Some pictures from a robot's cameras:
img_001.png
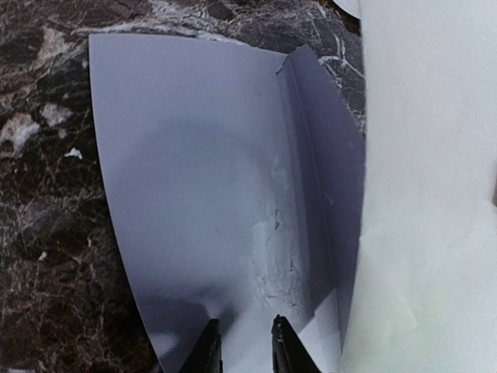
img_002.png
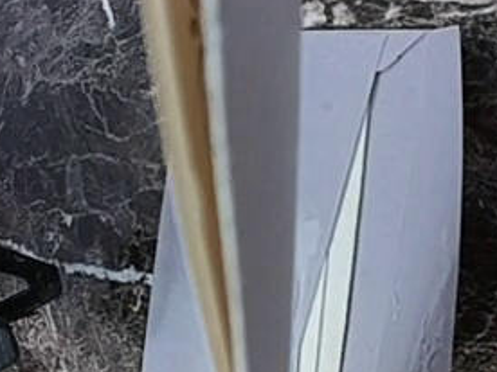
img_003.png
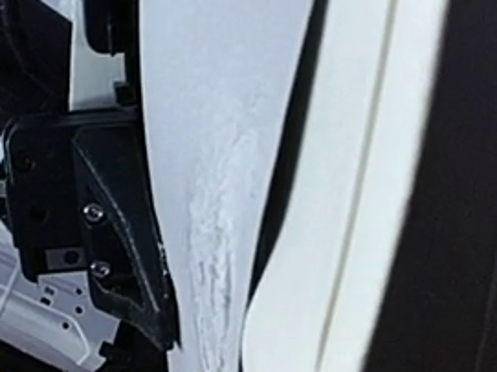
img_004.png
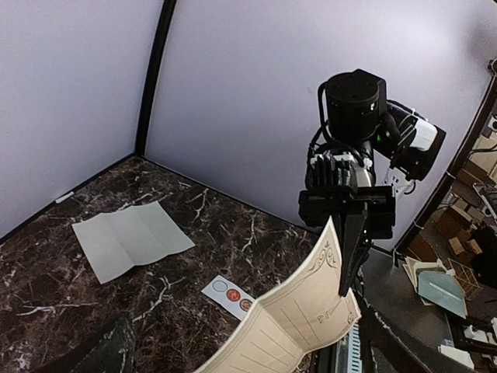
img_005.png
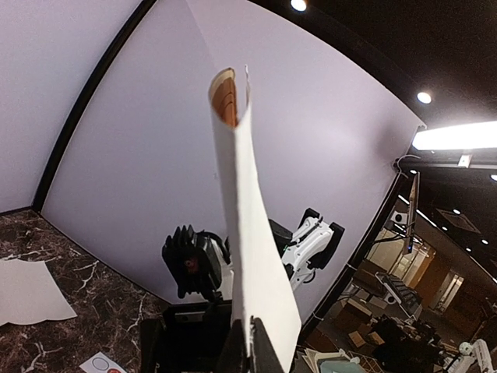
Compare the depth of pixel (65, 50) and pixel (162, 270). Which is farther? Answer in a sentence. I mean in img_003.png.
When pixel (65, 50) and pixel (162, 270) are compared by camera distance, the farther is pixel (65, 50).
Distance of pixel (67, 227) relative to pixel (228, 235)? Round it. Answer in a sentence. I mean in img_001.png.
The segment joining pixel (228, 235) and pixel (67, 227) has a length of 6 centimetres.
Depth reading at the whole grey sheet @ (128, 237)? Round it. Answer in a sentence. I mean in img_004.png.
The whole grey sheet @ (128, 237) has a depth from the camera of 57 centimetres.
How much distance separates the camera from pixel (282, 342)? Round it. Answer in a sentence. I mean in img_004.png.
In camera coordinates, pixel (282, 342) has a depth of 21 centimetres.
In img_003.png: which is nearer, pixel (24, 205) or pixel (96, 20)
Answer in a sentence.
Weighing pixel (24, 205) against pixel (96, 20) for camera distance, the nearer is pixel (96, 20).
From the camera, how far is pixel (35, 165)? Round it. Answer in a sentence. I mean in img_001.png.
The estimated depth of pixel (35, 165) from the camera is 7 centimetres.
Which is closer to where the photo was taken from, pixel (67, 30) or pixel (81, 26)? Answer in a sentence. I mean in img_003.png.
Of pixel (81, 26) and pixel (67, 30), the one nearer the lens is pixel (81, 26).
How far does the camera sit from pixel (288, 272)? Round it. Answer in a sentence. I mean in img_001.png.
Pixel (288, 272) sits 13 centimetres from the camera.
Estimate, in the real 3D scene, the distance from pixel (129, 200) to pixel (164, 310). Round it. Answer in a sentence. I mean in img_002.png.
The segment joining pixel (129, 200) and pixel (164, 310) has a length of 6 centimetres.
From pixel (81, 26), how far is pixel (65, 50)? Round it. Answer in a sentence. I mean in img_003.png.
Pixel (81, 26) and pixel (65, 50) sit about 6 centimetres from each other.
